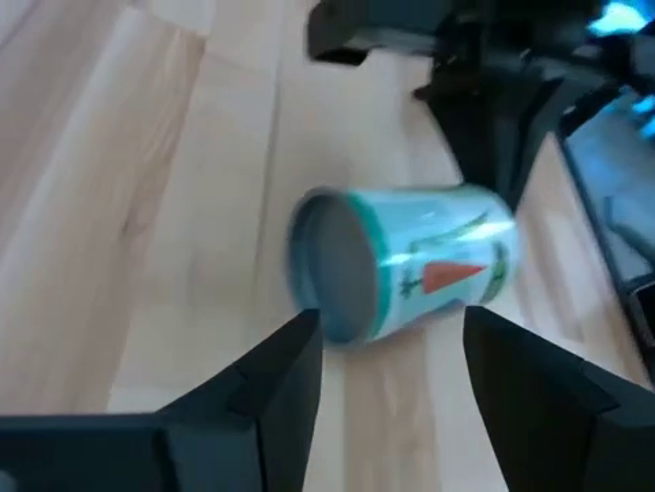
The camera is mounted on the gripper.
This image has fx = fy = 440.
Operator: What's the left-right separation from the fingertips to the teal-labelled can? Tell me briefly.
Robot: It comes to 8 mm to the right.
